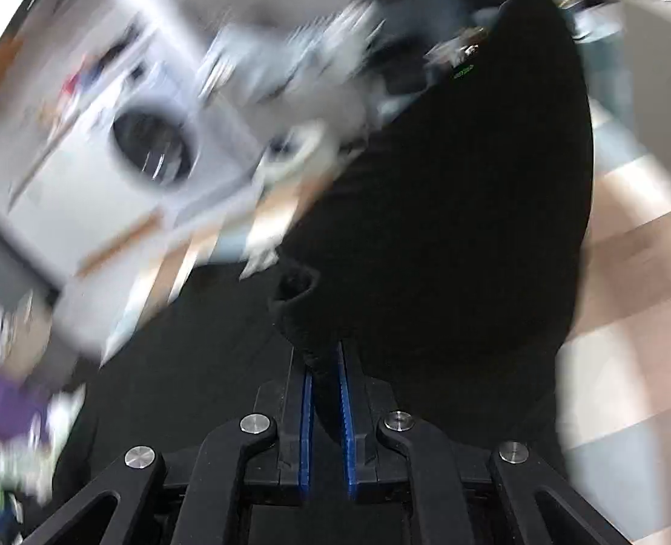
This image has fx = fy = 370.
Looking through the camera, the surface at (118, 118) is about 151 centimeters away.
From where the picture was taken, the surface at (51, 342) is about 117 centimeters away.
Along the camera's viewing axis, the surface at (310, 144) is 130 centimeters out.
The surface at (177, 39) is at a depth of 135 centimeters.
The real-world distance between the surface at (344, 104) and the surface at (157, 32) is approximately 97 centimeters.
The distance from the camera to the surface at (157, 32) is 131 centimeters.
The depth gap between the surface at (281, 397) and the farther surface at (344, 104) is 125 centimeters.
